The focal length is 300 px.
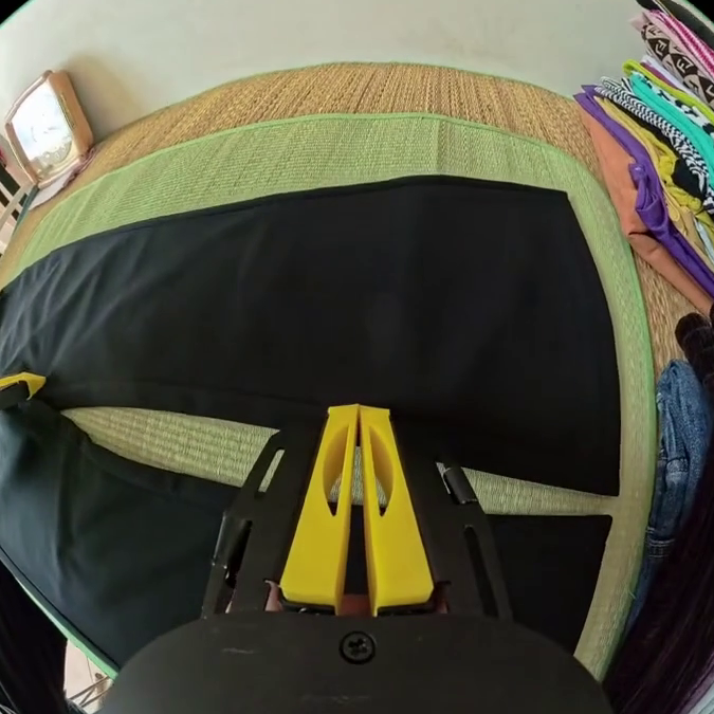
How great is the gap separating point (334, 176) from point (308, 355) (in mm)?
206

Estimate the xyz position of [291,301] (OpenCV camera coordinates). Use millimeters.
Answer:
(-52, -45, 234)

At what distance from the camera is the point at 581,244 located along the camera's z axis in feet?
0.745

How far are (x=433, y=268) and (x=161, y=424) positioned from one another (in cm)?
25.3

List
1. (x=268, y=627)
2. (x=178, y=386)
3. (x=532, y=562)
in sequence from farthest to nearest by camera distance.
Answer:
(x=178, y=386), (x=532, y=562), (x=268, y=627)

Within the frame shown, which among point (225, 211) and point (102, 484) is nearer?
point (102, 484)

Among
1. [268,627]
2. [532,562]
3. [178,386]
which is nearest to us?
[268,627]

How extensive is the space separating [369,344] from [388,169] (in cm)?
20.3

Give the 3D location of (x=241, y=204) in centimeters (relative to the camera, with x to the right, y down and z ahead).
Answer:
(-12.1, -16.7, 29.0)

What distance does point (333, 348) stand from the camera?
0.214 m

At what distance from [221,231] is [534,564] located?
0.393 m

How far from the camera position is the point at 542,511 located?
15.8 cm

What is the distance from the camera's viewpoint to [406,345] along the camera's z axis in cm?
20.8

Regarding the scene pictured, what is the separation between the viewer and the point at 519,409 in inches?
7.14

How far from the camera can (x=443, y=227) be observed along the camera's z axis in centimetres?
24.2

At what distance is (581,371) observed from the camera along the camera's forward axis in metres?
0.186

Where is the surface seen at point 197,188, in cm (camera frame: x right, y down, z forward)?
(-19.8, -22.2, 32.2)

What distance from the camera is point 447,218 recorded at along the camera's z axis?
0.803ft

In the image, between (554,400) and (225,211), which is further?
(225,211)

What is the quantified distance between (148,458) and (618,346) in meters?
0.404

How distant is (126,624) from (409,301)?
14.77 inches

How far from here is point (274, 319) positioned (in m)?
0.230

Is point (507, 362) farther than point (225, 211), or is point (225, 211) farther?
point (225, 211)
